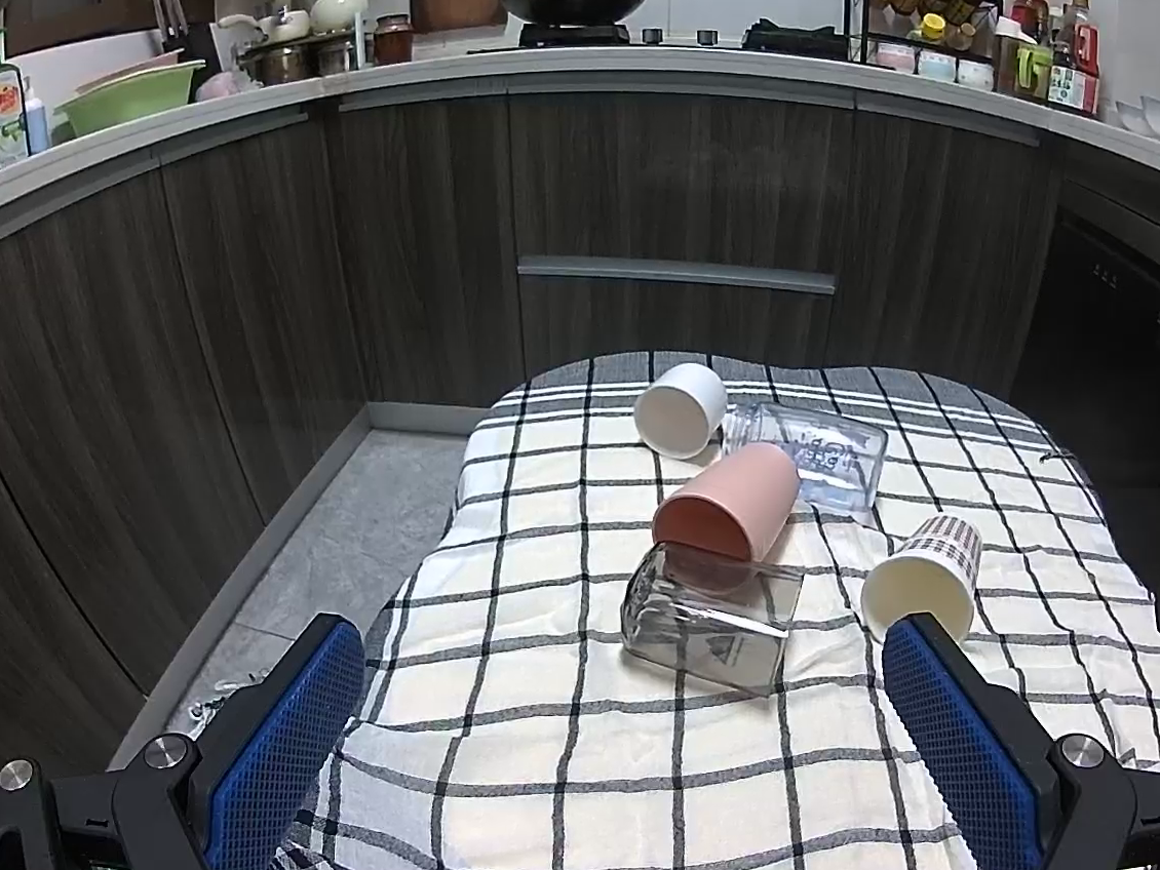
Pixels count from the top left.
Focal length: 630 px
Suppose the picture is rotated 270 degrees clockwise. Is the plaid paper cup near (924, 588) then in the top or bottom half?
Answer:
top
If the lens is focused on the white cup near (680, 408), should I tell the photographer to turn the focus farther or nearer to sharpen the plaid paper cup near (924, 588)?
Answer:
nearer
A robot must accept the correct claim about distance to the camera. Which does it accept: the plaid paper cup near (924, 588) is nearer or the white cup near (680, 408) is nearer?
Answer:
the plaid paper cup is nearer
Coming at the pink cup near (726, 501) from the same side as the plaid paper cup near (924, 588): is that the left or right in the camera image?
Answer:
right
